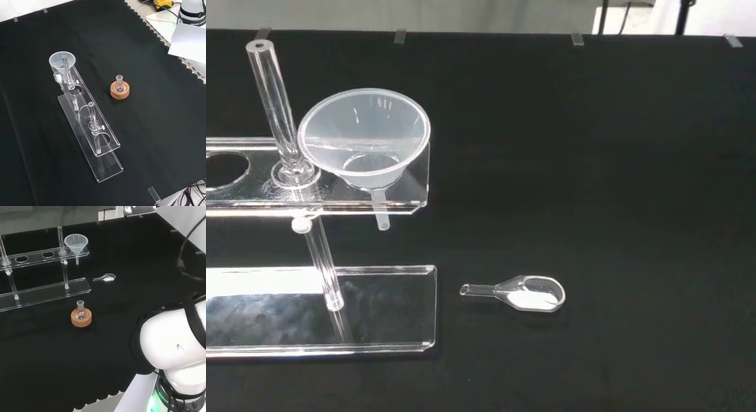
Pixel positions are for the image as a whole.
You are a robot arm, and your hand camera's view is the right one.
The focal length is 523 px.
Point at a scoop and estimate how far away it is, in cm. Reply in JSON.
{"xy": [525, 294], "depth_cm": 53.2}
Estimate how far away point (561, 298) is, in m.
0.530
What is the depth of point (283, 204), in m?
0.375
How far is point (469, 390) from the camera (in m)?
0.471
